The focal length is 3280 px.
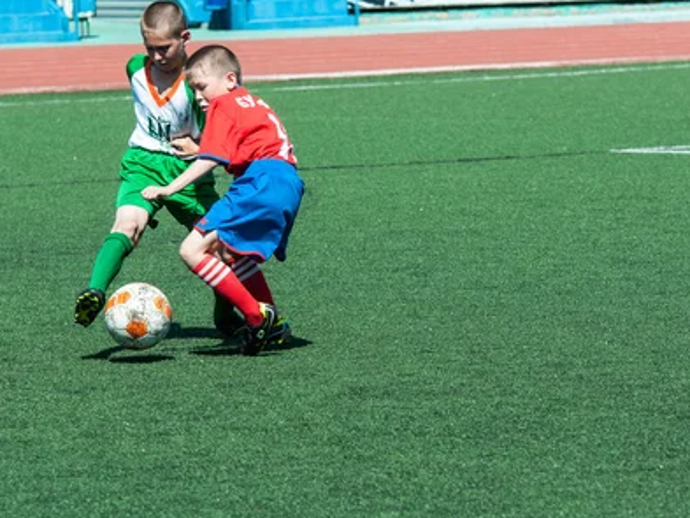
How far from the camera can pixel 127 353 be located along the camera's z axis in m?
12.1

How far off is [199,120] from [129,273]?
239 centimetres

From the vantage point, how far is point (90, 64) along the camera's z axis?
3920 centimetres

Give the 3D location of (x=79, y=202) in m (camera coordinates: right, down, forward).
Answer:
(-1.57, -0.33, 19.44)

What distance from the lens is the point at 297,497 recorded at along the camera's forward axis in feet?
28.0

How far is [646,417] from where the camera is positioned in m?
10.0

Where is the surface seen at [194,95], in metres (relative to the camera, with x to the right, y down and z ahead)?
(-0.59, -0.64, 12.80)

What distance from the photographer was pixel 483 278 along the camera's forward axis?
14429 millimetres

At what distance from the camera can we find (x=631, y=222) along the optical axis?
56.3 ft

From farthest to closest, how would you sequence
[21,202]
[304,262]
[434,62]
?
[434,62] → [21,202] → [304,262]

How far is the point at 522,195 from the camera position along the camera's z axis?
1890 cm

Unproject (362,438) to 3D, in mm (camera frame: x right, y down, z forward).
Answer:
(52, 527, 9661)

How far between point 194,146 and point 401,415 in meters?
2.69

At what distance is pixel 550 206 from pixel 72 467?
30.3 feet

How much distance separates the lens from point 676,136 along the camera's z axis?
24140 mm

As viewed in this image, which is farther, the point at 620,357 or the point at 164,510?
the point at 620,357

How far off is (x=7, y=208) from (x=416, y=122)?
8.26 meters

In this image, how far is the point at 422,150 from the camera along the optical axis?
76.6 ft

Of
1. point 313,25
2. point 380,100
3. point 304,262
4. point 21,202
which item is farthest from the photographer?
point 313,25

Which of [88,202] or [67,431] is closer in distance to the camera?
[67,431]

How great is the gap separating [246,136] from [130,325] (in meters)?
0.81

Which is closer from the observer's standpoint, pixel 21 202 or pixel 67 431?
pixel 67 431

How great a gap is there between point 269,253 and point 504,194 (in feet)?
23.7
